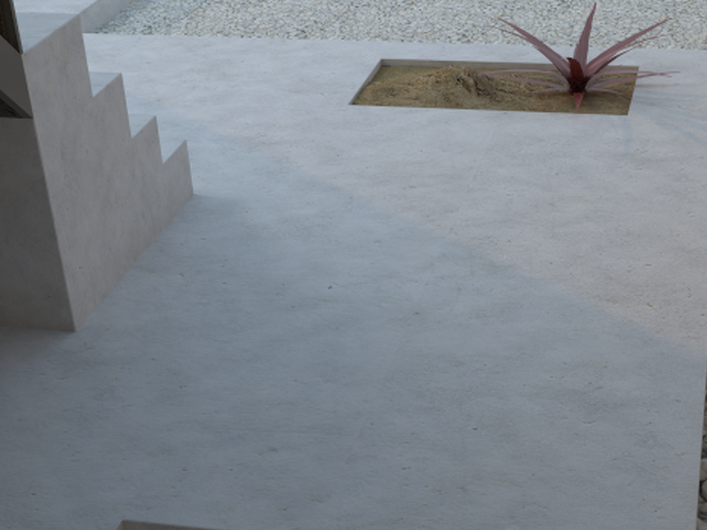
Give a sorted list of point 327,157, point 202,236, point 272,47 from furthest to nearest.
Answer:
point 272,47 → point 327,157 → point 202,236

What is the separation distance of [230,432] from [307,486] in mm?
305

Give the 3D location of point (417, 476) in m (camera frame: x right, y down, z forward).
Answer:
(0.14, 0.46, 2.92)

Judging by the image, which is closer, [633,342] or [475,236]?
[633,342]

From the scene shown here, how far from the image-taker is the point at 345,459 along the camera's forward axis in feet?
9.82

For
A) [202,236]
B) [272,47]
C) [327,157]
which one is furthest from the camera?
[272,47]

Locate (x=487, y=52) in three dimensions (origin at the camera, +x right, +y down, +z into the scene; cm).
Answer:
(54, -84, 560)

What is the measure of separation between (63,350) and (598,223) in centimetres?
161

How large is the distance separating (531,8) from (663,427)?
12.6 ft

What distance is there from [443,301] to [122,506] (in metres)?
1.17

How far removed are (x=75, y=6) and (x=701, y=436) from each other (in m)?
4.37

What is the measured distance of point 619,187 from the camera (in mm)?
4304

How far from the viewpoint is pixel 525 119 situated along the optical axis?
4.90 meters

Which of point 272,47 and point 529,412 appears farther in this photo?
point 272,47

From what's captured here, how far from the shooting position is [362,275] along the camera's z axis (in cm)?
383

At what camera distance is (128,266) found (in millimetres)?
3943

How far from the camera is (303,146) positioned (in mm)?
4765

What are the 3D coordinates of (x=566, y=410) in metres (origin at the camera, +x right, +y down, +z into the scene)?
(0.50, 0.34, 3.13)

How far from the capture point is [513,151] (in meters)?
4.63

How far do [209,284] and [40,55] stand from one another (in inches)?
30.9

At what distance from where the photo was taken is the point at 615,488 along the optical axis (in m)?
2.83

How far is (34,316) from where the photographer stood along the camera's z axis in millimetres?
3629

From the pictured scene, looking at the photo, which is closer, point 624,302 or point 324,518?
point 324,518
